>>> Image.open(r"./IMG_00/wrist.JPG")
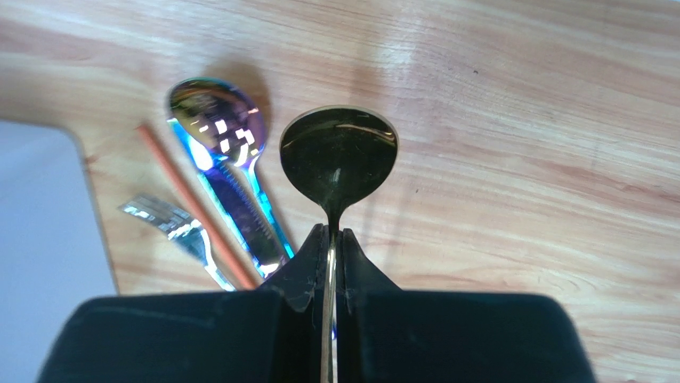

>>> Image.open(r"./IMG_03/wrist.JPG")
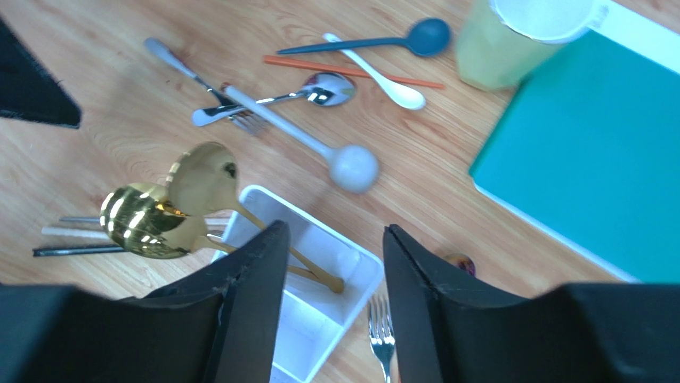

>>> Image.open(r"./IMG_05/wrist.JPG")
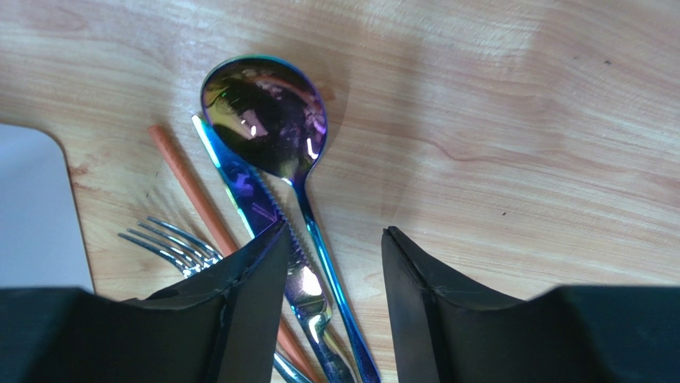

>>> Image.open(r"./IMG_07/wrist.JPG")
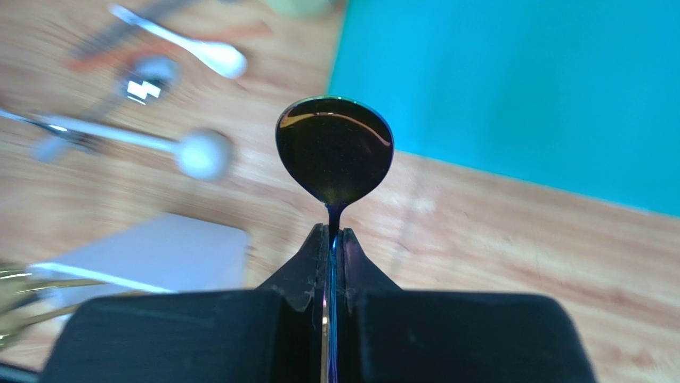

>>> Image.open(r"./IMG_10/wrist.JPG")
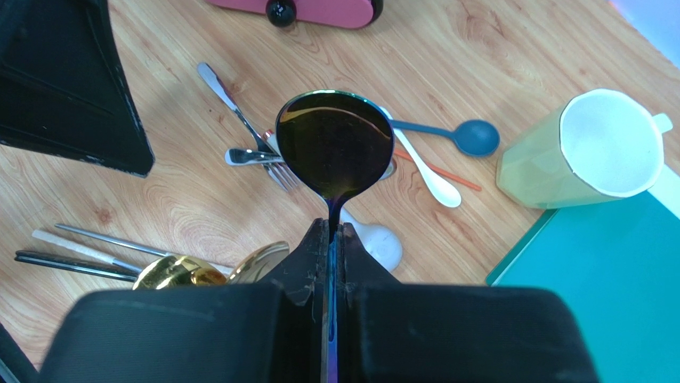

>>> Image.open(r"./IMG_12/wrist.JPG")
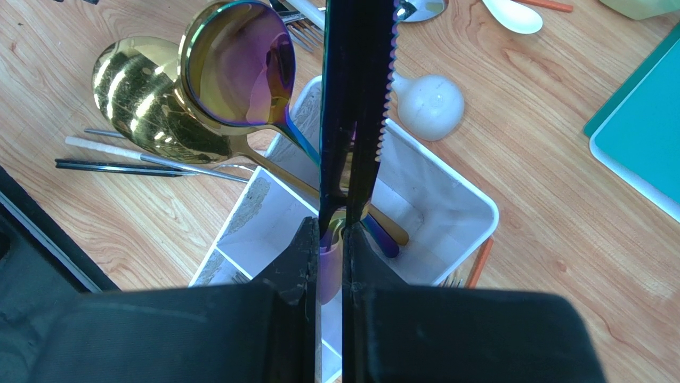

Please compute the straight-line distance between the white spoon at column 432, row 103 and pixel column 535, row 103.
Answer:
86 millimeters.
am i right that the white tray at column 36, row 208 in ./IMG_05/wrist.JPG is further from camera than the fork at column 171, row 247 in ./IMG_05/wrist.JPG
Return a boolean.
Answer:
False
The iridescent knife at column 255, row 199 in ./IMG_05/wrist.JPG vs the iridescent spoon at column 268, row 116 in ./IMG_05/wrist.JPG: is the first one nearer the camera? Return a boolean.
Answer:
False
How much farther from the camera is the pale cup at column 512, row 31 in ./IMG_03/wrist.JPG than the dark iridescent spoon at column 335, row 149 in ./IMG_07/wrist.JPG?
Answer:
111 millimeters.
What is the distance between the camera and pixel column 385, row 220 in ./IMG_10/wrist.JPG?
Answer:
341 millimeters.
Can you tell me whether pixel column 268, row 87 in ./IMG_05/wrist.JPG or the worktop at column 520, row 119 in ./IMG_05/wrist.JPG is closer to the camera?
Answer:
Pixel column 268, row 87 in ./IMG_05/wrist.JPG.
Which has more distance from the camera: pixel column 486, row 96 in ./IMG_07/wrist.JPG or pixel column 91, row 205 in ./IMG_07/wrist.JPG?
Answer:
Pixel column 91, row 205 in ./IMG_07/wrist.JPG.
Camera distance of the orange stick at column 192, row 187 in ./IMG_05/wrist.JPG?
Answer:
142 millimeters.
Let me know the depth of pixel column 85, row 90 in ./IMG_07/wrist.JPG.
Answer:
315 millimeters.
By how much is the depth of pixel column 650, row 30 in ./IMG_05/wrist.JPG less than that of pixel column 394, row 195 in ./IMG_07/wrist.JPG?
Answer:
202 millimeters.
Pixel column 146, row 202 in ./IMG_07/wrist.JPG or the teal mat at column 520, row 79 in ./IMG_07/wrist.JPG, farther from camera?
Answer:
Pixel column 146, row 202 in ./IMG_07/wrist.JPG.
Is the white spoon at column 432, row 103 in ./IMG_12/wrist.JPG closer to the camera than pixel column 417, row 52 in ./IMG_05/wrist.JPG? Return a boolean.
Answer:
False
